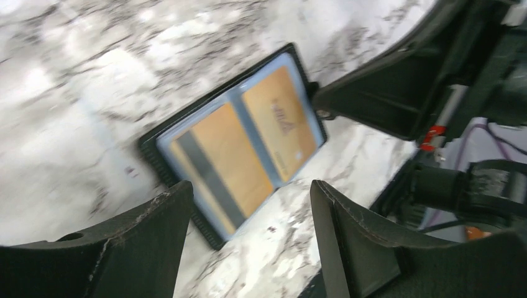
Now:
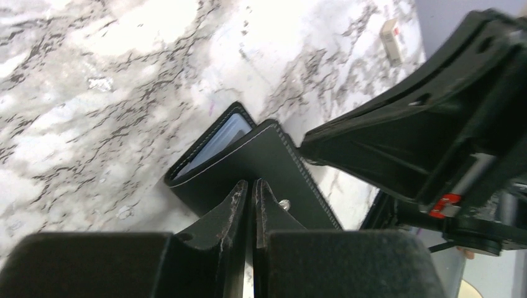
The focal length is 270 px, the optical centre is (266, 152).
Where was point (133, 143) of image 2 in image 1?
[217, 66]
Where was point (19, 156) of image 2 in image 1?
[150, 53]
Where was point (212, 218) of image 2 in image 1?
on the gripper
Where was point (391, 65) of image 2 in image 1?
hidden
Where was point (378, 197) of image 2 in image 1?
[399, 173]
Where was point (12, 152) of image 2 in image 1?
[146, 50]
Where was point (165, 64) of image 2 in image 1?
[246, 12]
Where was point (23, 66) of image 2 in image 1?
out of view
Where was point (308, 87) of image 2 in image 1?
[349, 57]
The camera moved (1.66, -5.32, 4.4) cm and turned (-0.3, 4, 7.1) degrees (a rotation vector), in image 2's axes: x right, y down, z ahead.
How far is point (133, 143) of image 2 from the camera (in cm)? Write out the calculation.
Same point in image 1: (217, 66)
Lens distortion: small
With the camera's turn undone = (217, 66) rotated by (0.3, -4, -7.1) degrees = (187, 71)
Shift in y = 71 - 143 = -72 px
Pixels from centre = 71 - 152 = -81 px
Depth = (focal length · move down - pixels from centre · move ahead) / shift = (270 · (-5.32) - (-81) · 4.4) / (-72) = (-1436.4 - (-356.4)) / (-72) = -1080 / (-72) = 15.0 cm
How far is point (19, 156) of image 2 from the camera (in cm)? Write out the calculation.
Same point in image 1: (150, 53)
Lens distortion: small
With the camera's turn undone = (150, 53) rotated by (0.3, -4, -7.1) degrees = (115, 65)
Shift in x = 115 - 19 = 96 px
Pixels from centre = 115 - 266 = -151 px
Depth = (focal length · move right - pixels from centre · move ahead) / shift = (270 · 1.66 - (-151) · 4.4) / 96 = (448.2 - (-664.4)) / 96 = 1112.6 / 96 = 11.6 cm
